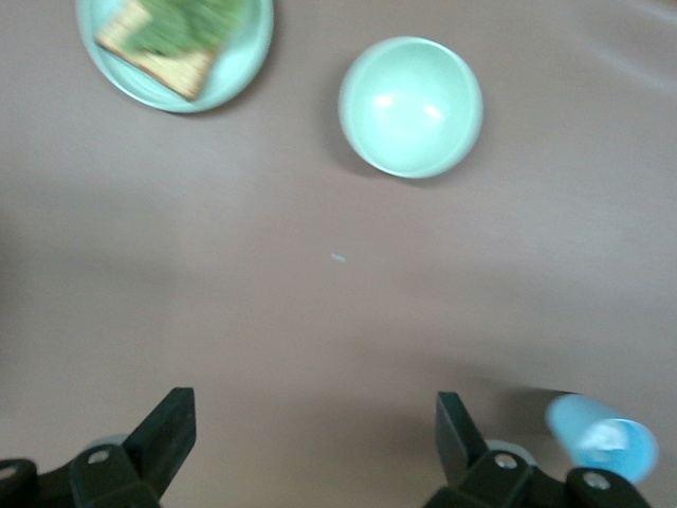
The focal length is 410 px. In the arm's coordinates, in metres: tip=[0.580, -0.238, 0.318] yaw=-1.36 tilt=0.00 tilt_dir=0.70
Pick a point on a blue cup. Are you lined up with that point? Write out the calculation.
Blue cup: pixel (593, 433)
Where the gripper would land: (334, 288)
Offset right in the picture ≈ 0.266 m
Offset up in the picture ≈ -0.145 m
Picture right, in the arm's axes = (cos(yaw), sin(yaw)) = (cos(-1.36), sin(-1.36)) = (0.209, -0.978)
Picture up, in the arm's axes = (-sin(yaw), cos(yaw)) = (0.978, 0.209)
Move = offset right * picture right + offset up * picture up = 0.266 * (0.209, -0.978) + (-0.145) * (0.978, 0.209) = (-0.086, -0.290) m
Target = tip + move = (0.580, -0.238) + (-0.086, -0.290) = (0.494, -0.528) m
Length of the move = sqrt((-0.086)^2 + (-0.290)^2) = 0.302 m
Lined up (within 0.02 m)? 0.302 >= 0.02, so no
